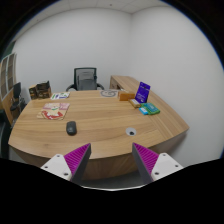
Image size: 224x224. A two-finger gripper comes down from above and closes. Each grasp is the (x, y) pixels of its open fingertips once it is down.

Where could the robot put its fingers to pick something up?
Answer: [[64, 129], [78, 127]]

